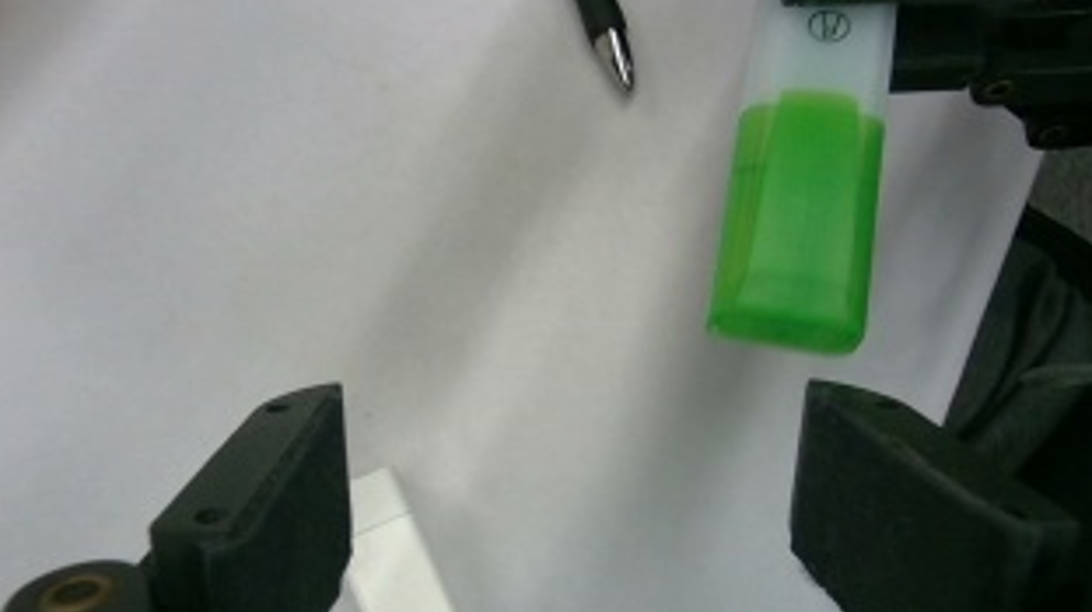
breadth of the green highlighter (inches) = 1
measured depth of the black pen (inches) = 9
